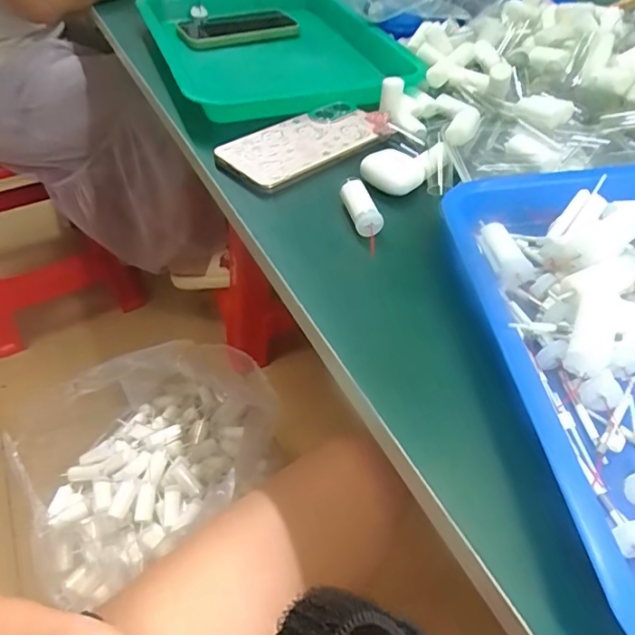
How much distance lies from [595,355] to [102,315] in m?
1.230

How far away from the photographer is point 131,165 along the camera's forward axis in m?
0.959

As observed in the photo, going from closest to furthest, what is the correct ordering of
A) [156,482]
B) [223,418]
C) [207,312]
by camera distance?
[156,482], [223,418], [207,312]

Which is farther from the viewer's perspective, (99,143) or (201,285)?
(201,285)

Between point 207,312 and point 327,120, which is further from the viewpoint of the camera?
point 207,312

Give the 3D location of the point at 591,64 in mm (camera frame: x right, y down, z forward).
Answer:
(271, -251, 517)

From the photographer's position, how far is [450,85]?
1.813 feet

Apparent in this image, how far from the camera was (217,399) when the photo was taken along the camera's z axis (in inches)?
31.34

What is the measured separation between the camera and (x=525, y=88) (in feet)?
1.718

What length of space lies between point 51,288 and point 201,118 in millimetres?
799

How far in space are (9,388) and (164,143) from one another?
626mm

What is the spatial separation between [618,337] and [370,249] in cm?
17.4

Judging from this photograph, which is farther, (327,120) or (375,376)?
(327,120)

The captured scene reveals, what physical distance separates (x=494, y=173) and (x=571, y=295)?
0.428ft

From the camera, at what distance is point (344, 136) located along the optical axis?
489mm

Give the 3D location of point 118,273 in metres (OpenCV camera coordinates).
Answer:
(-0.456, -0.101, 1.197)

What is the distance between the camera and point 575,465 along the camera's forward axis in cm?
26.2

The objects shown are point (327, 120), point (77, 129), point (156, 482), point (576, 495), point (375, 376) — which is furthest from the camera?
point (77, 129)

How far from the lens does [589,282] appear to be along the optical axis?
1.048ft

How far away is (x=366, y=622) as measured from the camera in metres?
0.113

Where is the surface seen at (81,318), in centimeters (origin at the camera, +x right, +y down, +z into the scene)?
(-59.6, 0.3, 132.0)

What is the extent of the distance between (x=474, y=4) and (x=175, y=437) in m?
0.664

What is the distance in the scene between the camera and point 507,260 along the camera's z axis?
34.7cm
